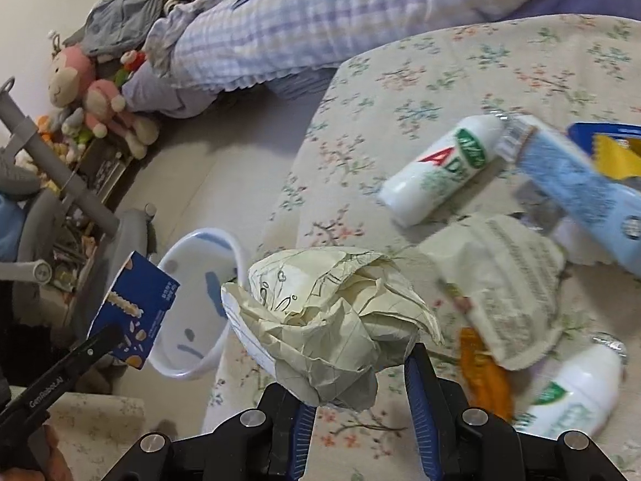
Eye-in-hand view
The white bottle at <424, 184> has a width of 3.5 cm.
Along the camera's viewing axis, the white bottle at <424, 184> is 22.3 cm out.
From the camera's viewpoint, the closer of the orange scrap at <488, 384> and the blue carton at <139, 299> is the orange scrap.
